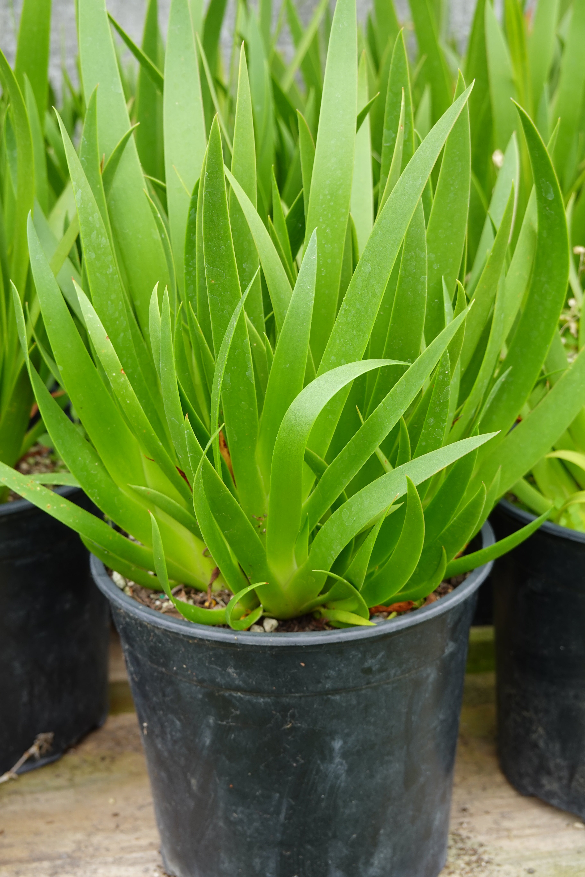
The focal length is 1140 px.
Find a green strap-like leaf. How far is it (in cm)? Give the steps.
Location: (220, 323)
Endpoints: (213, 123), (248, 512)
Apparent span = √((248 - 213)² + (512 - 123)²) = 391 px
Actual span ≈ 22.0 cm
Distance from the camera = focal length · actual span / apparent span = 1140 · 22.0 / 391 = 64.1 cm
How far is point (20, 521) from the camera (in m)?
0.831
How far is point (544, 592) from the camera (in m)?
0.812
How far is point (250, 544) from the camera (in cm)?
65.3
